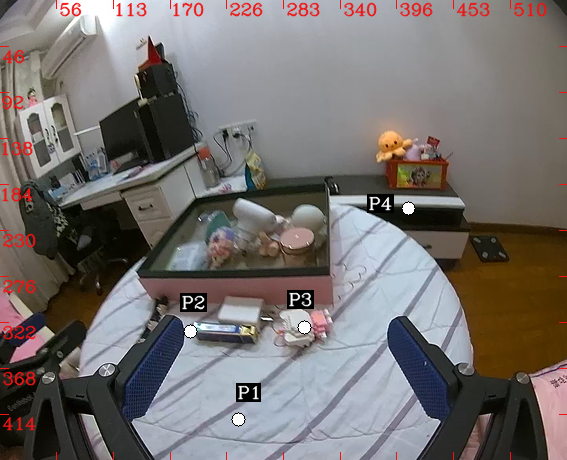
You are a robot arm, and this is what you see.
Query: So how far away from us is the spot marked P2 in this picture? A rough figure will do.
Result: 274 mm
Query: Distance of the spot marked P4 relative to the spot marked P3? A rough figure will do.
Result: 997 mm
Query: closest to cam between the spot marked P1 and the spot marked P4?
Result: the spot marked P1
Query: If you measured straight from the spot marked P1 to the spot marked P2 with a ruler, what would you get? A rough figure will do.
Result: 135 mm
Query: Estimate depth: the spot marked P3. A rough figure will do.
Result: 230 mm
